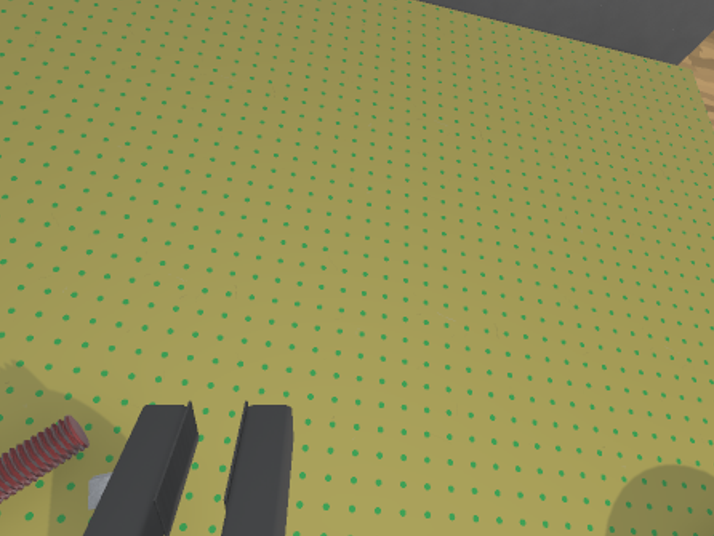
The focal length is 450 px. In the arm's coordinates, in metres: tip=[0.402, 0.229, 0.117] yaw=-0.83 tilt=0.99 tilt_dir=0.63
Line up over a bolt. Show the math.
Bolt: pixel (2, 479)
Going straight down, the gripper lands at: (231, 454)
Error right in the image ≈ -0.100 m
Error up in the image ≈ -0.013 m
Image right, in the arm's axes = (cos(yaw), sin(yaw)) = (cos(-0.83), sin(-0.83)) = (0.675, -0.738)
Image up, in the arm's axes = (-sin(yaw), cos(yaw)) = (0.738, 0.675)
Move = error right × image right + error up × image up = -0.100 × (0.675, -0.738) + (-0.013) × (0.738, 0.675) = (-0.077, 0.065) m
New position = tip + move = (0.402, 0.229) + (-0.077, 0.065) = (0.325, 0.294) m
Distance to move = √((-0.077)² + 0.065²) = 0.101 m
Lined up already (within 0.02 m)? 0.101 ≥ 0.02, so no
